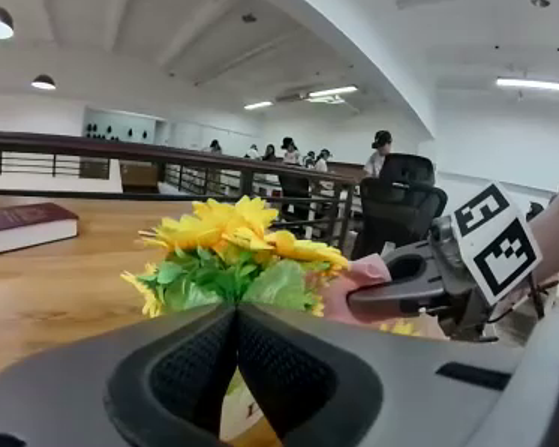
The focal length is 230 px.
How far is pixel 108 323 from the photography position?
20.9cm

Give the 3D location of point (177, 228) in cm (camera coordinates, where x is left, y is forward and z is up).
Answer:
(6.9, 14.4, -0.5)

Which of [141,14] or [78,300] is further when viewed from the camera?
[141,14]

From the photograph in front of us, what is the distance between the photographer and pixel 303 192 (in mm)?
2798

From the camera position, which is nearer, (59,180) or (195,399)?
(195,399)

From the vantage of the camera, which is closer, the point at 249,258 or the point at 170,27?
the point at 249,258

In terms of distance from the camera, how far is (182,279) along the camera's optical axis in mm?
129

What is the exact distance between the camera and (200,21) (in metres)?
2.84

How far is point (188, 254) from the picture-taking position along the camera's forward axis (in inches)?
5.54

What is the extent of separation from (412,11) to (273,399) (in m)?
4.22

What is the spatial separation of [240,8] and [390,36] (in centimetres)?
225.5

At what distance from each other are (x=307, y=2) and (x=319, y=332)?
6.021 feet

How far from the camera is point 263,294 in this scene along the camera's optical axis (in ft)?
0.46

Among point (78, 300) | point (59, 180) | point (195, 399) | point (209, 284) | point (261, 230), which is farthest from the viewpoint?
point (59, 180)

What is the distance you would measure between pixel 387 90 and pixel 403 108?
71.2 cm

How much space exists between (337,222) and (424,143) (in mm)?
3540

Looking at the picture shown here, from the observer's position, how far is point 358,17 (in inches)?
63.22

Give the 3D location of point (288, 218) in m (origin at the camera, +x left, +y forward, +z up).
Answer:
(-0.122, 3.045, 0.067)

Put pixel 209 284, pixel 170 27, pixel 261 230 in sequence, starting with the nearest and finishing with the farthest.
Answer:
1. pixel 209 284
2. pixel 261 230
3. pixel 170 27

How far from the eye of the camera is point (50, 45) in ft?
7.79

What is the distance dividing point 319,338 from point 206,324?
1.75 inches

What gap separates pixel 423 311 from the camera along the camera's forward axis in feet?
0.70

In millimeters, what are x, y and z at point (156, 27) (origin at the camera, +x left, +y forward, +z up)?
(2182, 2904, 3689)
